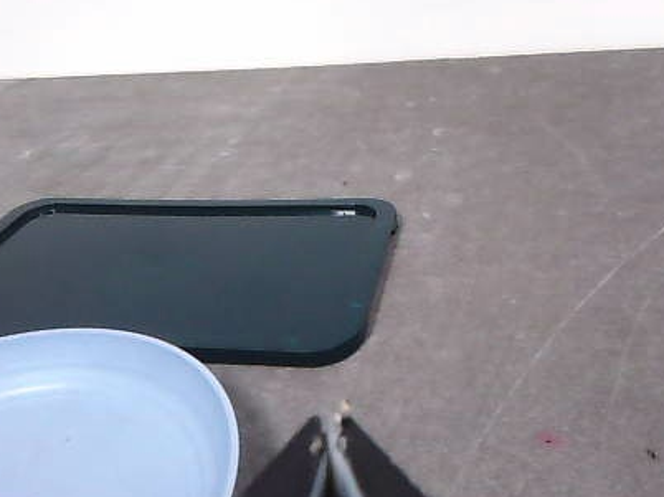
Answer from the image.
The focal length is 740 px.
The depth at the flat black tray located at <170, 274> is 0.427 m.
Between the point at <431, 435> and the point at <651, 137>, the more distant from the lens is the point at <651, 137>.
The distance from the camera to the point at <544, 344> is 0.343 m.
